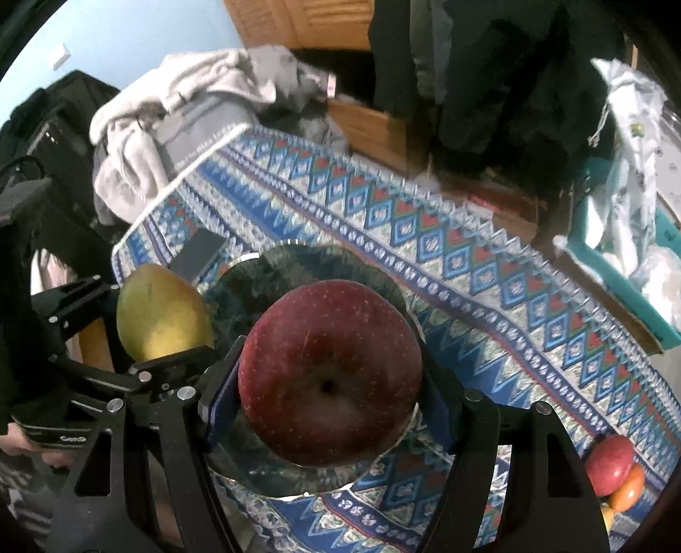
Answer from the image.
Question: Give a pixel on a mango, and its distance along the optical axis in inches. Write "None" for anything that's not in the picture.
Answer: (162, 312), 5.0 inches

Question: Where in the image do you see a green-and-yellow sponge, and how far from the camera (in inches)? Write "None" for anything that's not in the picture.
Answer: None

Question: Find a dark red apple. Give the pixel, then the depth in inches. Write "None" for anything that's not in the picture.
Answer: (329, 370), 3.0 inches

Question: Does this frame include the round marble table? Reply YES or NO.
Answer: NO

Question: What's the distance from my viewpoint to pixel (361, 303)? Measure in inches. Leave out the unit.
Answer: 3.3

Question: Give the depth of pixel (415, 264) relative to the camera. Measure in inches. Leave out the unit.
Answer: 10.6

